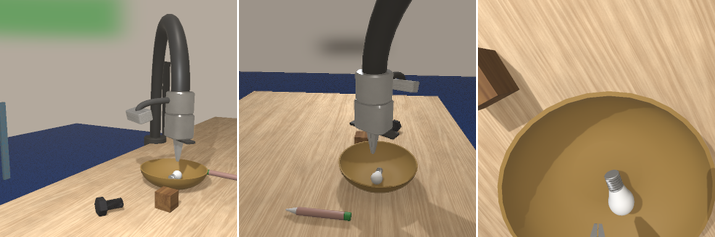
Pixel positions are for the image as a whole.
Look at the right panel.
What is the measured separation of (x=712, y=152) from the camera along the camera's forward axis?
0.578 feet

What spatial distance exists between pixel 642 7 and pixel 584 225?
0.201 m

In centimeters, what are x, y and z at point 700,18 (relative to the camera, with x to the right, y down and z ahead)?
(8.3, -8.0, 14.8)

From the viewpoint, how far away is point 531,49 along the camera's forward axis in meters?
0.159

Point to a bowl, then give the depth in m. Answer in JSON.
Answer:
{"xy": [594, 145], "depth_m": 0.174}

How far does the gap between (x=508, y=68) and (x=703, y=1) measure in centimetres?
16.5

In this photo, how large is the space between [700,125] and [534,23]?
166mm

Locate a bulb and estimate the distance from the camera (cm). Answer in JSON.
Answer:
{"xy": [618, 194], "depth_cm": 16.3}

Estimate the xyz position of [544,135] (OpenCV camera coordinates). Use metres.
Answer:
(-0.041, 0.014, 0.156)

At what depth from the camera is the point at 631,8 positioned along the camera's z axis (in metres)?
0.148

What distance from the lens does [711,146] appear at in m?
0.175

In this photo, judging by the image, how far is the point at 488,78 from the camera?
0.132 meters

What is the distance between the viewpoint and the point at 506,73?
15.9 cm

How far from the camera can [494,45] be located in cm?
15.9

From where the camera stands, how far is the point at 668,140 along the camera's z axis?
0.519 feet

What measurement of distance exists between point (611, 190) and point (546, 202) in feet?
0.202
